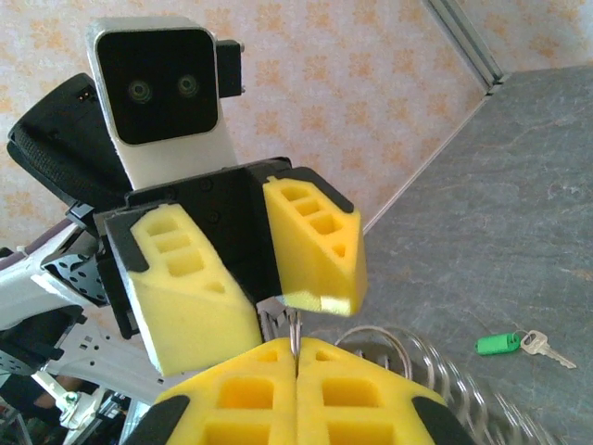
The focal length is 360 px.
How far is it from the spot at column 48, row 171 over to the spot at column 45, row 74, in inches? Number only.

21.9

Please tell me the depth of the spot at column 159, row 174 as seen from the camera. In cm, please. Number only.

15.6

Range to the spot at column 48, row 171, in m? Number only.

0.202

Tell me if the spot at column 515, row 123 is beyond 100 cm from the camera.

No

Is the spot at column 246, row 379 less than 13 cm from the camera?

Yes

